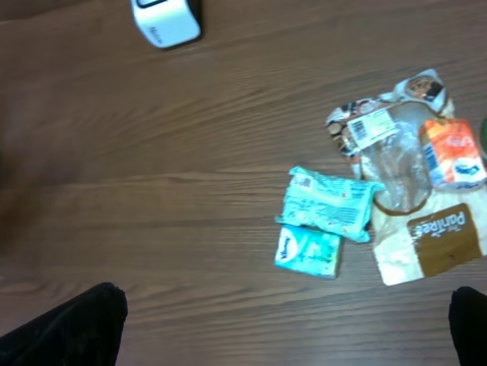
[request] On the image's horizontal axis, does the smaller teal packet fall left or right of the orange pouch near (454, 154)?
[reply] Left.
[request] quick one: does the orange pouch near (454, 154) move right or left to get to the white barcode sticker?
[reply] Left.
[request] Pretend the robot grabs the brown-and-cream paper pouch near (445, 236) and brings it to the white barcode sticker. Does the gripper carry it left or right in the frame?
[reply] Left.
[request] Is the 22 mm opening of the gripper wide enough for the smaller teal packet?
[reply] No.
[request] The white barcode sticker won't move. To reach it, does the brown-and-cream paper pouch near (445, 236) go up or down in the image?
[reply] Up.
